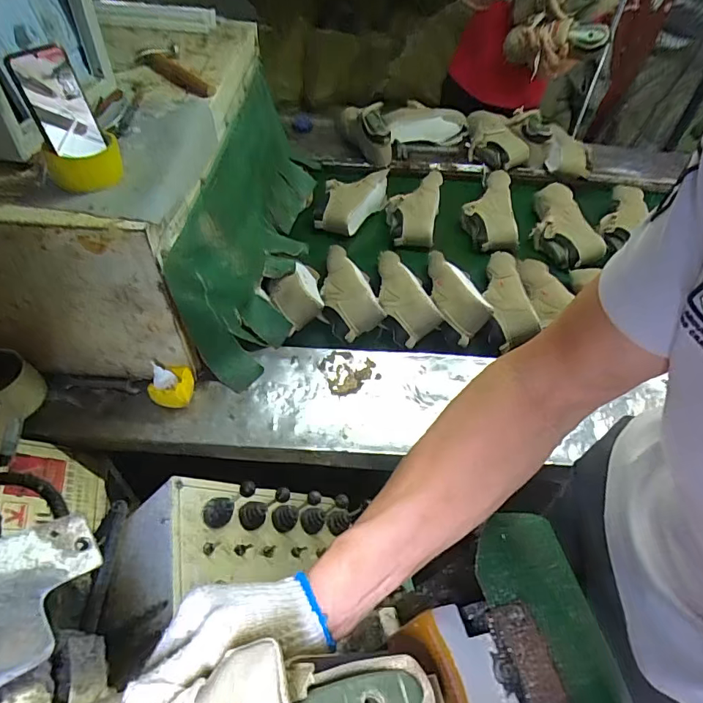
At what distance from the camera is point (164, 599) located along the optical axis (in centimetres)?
57.0

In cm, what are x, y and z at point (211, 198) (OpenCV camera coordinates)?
(-25.9, -28.4, 87.3)

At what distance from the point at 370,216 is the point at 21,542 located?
3.804ft

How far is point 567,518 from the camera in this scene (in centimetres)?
64.2

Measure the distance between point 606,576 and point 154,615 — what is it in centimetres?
54.6

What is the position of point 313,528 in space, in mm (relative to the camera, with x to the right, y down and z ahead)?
(-61, 288, 767)

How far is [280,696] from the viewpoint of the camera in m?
0.24

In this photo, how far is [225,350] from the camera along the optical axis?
2.888 feet

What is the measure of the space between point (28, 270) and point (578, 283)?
1.12 m

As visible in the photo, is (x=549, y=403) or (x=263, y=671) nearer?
(x=263, y=671)

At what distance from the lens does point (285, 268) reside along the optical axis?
1.04 m

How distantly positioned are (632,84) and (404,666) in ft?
8.87

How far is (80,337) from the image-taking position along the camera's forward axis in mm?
793

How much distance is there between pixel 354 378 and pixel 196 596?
0.61m

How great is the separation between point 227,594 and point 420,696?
142 millimetres

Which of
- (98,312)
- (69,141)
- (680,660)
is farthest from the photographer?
(98,312)

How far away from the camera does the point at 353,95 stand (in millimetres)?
2413

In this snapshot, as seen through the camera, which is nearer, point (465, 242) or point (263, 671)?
point (263, 671)

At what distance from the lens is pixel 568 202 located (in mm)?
1284

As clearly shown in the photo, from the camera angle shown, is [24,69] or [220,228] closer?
[24,69]

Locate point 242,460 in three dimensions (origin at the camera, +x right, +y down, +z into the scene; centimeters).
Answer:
(-19.7, 19.5, 84.6)

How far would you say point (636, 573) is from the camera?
47.3 centimetres

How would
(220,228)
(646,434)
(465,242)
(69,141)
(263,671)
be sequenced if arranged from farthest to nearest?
(465,242) > (220,228) > (69,141) > (646,434) > (263,671)
